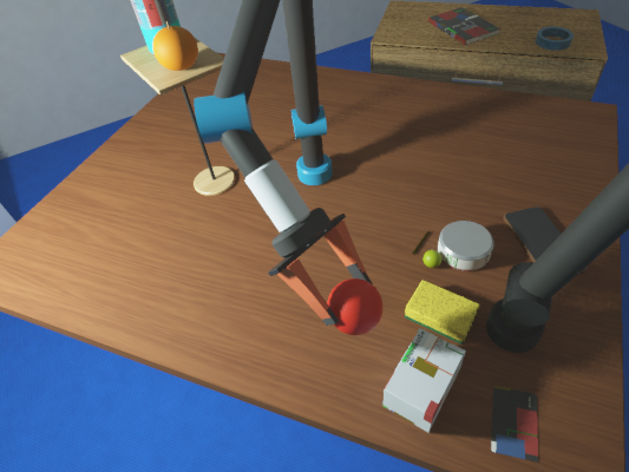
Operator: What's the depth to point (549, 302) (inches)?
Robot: Approx. 21.9 inches
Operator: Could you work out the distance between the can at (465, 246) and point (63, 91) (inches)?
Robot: Approx. 95.0 inches
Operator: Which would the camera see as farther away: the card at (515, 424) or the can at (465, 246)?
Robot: The can
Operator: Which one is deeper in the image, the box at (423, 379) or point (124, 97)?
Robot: Point (124, 97)
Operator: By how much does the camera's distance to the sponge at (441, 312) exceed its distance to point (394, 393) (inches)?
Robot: Approx. 3.9 inches
